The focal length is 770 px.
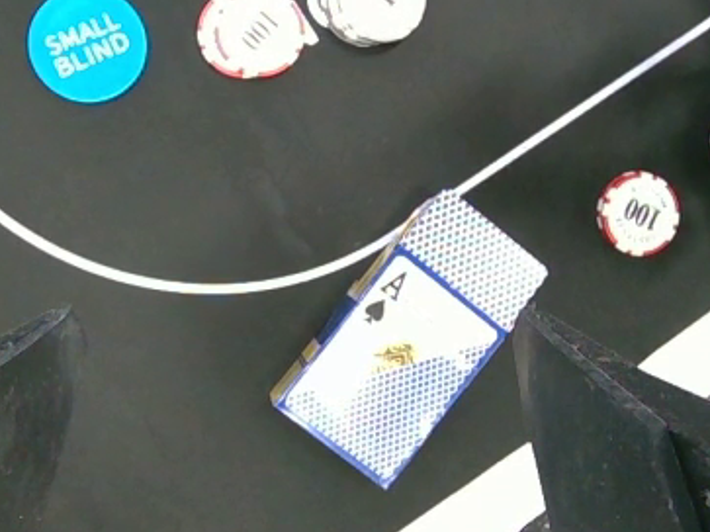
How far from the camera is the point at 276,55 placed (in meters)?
0.337

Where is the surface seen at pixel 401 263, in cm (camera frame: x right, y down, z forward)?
(2.0, -0.2, 34.0)

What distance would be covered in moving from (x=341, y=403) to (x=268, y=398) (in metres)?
0.038

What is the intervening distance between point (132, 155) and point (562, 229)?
8.09 inches

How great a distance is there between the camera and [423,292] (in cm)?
34.2

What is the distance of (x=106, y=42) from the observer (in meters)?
0.327

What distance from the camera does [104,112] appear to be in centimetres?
33.2

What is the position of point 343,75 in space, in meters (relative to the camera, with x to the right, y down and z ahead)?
(-0.006, -0.088, 0.349)

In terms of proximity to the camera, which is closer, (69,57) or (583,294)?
(69,57)

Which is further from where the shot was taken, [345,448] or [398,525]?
[398,525]

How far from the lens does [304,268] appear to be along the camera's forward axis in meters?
0.354

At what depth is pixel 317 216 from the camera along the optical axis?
35.3 cm

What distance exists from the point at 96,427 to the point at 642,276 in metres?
0.270

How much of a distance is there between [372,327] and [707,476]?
25.9 centimetres

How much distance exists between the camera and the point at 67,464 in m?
0.343

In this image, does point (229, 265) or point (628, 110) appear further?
point (628, 110)

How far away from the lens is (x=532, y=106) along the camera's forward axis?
1.201 feet

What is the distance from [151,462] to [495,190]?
0.669 ft

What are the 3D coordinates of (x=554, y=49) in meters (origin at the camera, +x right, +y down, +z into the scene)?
(0.095, -0.104, 0.366)

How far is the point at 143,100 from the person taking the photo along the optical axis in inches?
13.18

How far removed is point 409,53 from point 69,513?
0.261 metres
